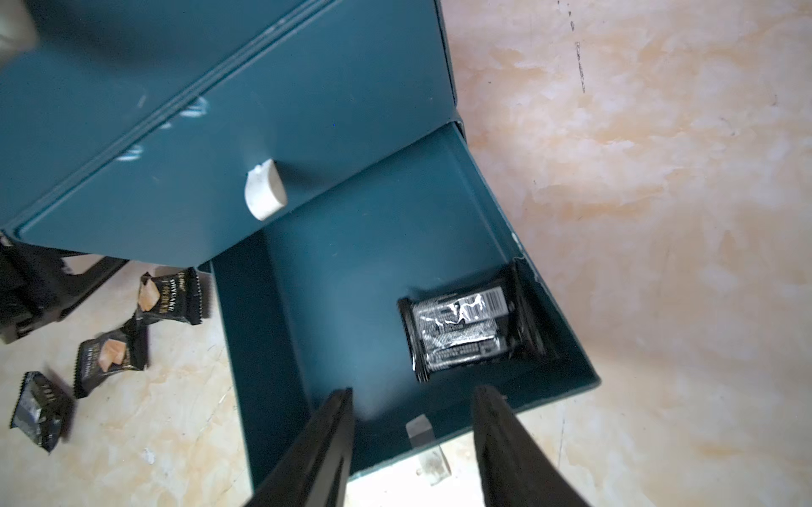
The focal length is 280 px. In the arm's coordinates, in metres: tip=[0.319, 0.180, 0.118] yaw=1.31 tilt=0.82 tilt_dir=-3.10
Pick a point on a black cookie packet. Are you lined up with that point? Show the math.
Black cookie packet: pixel (480, 324)
Going straight down, the gripper lands at: (456, 379)
Offset right in the picture ≈ 0.019 m
Offset up in the picture ≈ 0.032 m
Picture right, in the arm's axes = (cos(yaw), sin(yaw)) = (cos(1.31), sin(1.31)) = (0.258, 0.966)
Picture up, in the arm's axes = (-sin(yaw), cos(yaw)) = (-0.966, 0.258)
Move = offset right × picture right + offset up × picture up = 0.019 × (0.258, 0.966) + 0.032 × (-0.966, 0.258) = (-0.026, 0.027) m
Goal = tip + move = (0.319, 0.180) + (-0.026, 0.027) = (0.293, 0.207) m
Length of the move = √((-0.026)² + 0.027²) = 0.037 m
Lined up (within 0.02 m)? 0.037 ≥ 0.02, so no
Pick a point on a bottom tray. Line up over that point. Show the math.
Bottom tray: pixel (407, 231)
Going straight down, the gripper lands at: (456, 379)
Offset right in the picture ≈ -0.033 m
Offset up in the picture ≈ 0.100 m
Picture right, in the arm's axes = (cos(yaw), sin(yaw)) = (cos(1.31), sin(1.31)) = (0.258, 0.966)
Picture up, in the arm's axes = (-sin(yaw), cos(yaw)) = (-0.966, 0.258)
Move = offset right × picture right + offset up × picture up = -0.033 × (0.258, 0.966) + 0.100 × (-0.966, 0.258) = (-0.105, -0.006) m
Goal = tip + move = (0.319, 0.180) + (-0.105, -0.006) = (0.214, 0.174) m
Length of the move = √((-0.105)² + (-0.006)²) = 0.105 m
Lined up before moving (within 0.02 m)? 0.105 ≥ 0.02, so no
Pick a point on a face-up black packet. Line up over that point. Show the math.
Face-up black packet: pixel (114, 352)
Going straight down, the gripper lands at: (456, 379)
Offset right in the picture ≈ -0.330 m
Offset up in the picture ≈ 0.011 m
Picture right, in the arm's axes = (cos(yaw), sin(yaw)) = (cos(1.31), sin(1.31)) = (0.258, 0.966)
Picture up, in the arm's axes = (-sin(yaw), cos(yaw)) = (-0.966, 0.258)
Move = offset right × picture right + offset up × picture up = -0.330 × (0.258, 0.966) + 0.011 × (-0.966, 0.258) = (-0.096, -0.316) m
Goal = tip + move = (0.319, 0.180) + (-0.096, -0.316) = (0.223, -0.136) m
Length of the move = √((-0.096)² + (-0.316)²) = 0.330 m
Lined up before moving (within 0.02 m)? 0.330 ≥ 0.02, so no
